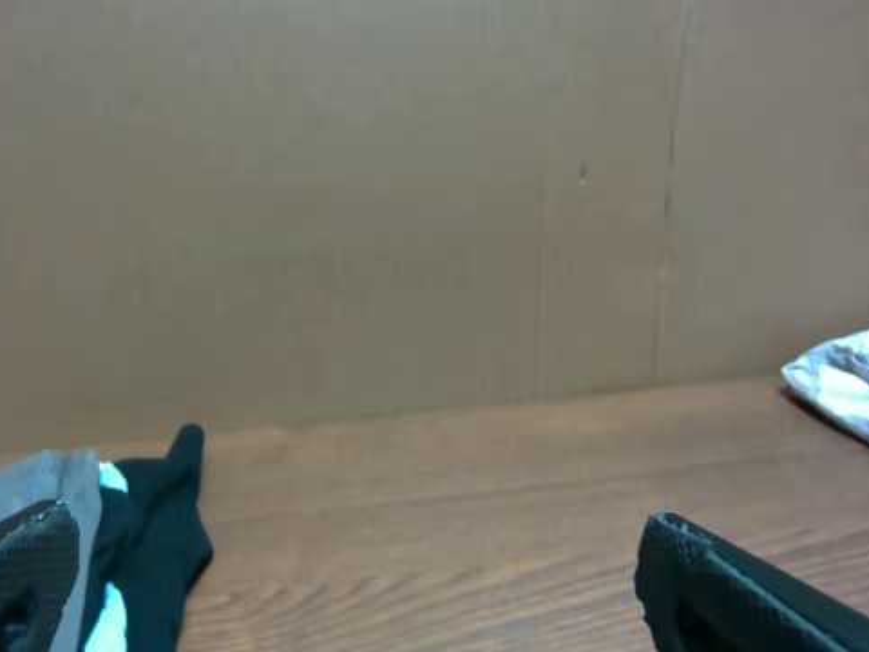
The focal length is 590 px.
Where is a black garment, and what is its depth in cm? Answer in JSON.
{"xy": [152, 544], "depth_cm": 44.2}
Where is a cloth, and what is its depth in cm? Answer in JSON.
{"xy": [864, 377], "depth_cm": 57.9}
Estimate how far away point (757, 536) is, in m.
0.442
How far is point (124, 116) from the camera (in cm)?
54.7
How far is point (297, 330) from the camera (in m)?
0.634
